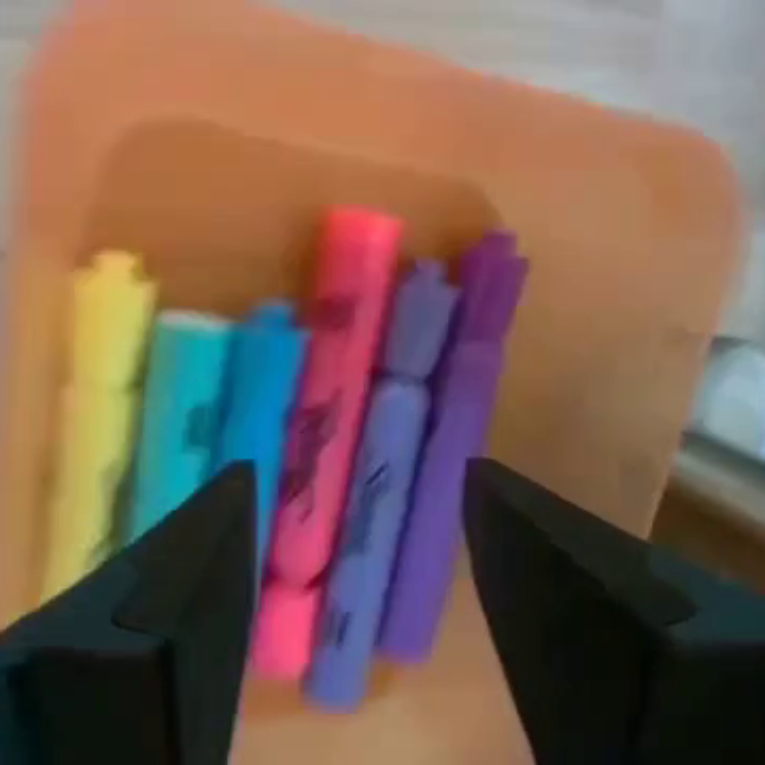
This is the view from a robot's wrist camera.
Which of the two gets the larger horizontal pixel coordinate, the pink marker located at x=362, y=232 or the yellow marker located at x=111, y=287? Answer in JSON. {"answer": "the pink marker"}
In image coordinates where y increases downward, which object has the bigger y value: the pink marker located at x=362, y=232 or the blue marker located at x=262, y=368? Answer in JSON. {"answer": "the blue marker"}
If the image were flipped so that up becomes down, which side of the pink marker located at x=362, y=232 would the yellow marker located at x=111, y=287 be on, right or left? Answer in JSON. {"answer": "left"}
Reading the picture upward from its lower edge, which comes last, the pink marker located at x=362, y=232 or the blue marker located at x=262, y=368? Answer in JSON. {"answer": "the pink marker"}
After mirroring the image left-to-right, is the blue marker located at x=262, y=368 on the left or right side? Answer in JSON. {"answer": "right"}
